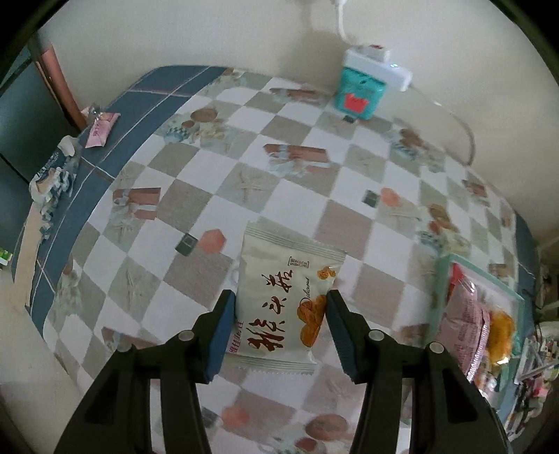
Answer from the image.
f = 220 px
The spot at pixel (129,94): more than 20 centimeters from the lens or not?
yes
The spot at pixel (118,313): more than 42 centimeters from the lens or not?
no
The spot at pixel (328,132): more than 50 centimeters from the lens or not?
no
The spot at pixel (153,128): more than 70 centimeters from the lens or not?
no
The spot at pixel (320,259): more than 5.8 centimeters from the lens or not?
yes
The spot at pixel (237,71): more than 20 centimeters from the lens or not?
yes
